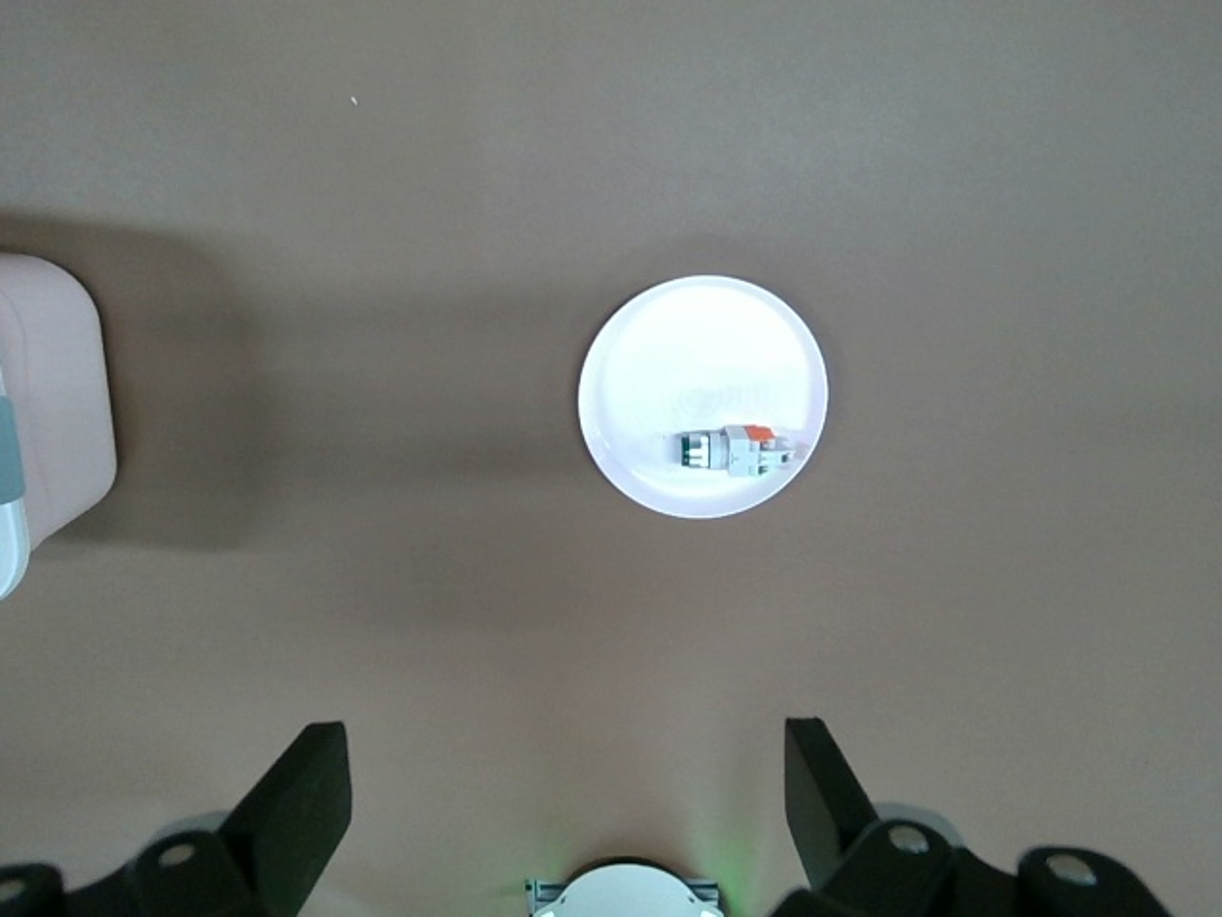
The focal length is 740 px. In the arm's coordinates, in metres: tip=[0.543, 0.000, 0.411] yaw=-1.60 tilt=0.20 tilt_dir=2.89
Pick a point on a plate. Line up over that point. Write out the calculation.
Plate: pixel (659, 352)
Where the gripper would land: (619, 372)
Error right in the picture ≈ 0.030 m
Error up in the picture ≈ 0.015 m
Picture right, in the arm's axes = (cos(yaw), sin(yaw)) = (cos(-1.60), sin(-1.60)) = (-0.029, -1.000)
Picture up, in the arm's axes = (-sin(yaw), cos(yaw)) = (1.000, -0.029)
Move = error right × picture right + error up × picture up = 0.030 × (-0.029, -1.000) + 0.015 × (1.000, -0.029) = (0.014, -0.030) m
Target = tip + move = (0.543, 0.000) + (0.014, -0.030) = (0.557, -0.030) m
Length of the move = √(0.014² + (-0.030)²) = 0.033 m
Lined up before the move (within 0.02 m)? 0.033 ≥ 0.02, so no
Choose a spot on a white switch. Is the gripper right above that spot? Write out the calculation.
White switch: pixel (730, 453)
Where the gripper would land: (619, 372)
Error right in the picture ≈ 0.082 m
Error up in the picture ≈ -0.055 m
Picture right, in the arm's axes = (cos(yaw), sin(yaw)) = (cos(-1.60), sin(-1.60)) = (-0.029, -1.000)
Picture up, in the arm's axes = (-sin(yaw), cos(yaw)) = (1.000, -0.029)
Move = error right × picture right + error up × picture up = 0.082 × (-0.029, -1.000) + (-0.055) × (1.000, -0.029) = (-0.057, -0.080) m
Target = tip + move = (0.543, 0.000) + (-0.057, -0.080) = (0.486, -0.080) m
Length of the move = √((-0.057)² + (-0.080)²) = 0.098 m
Lined up (within 0.02 m)? 0.098 ≥ 0.02, so no
